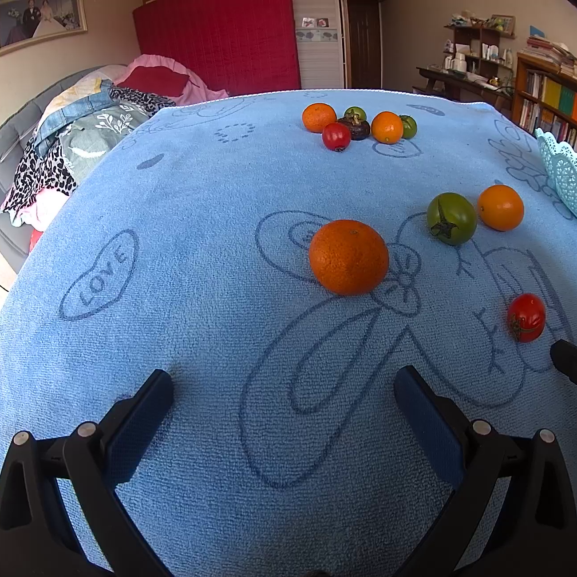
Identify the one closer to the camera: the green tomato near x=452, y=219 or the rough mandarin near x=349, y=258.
The rough mandarin is closer.
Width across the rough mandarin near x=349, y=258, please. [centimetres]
The rough mandarin near x=349, y=258: about 3.9 cm.
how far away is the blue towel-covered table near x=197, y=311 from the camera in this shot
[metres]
It's roughly 0.136 m from the lens.
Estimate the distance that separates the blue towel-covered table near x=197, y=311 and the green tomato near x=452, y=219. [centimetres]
My estimate is 15.8 cm.
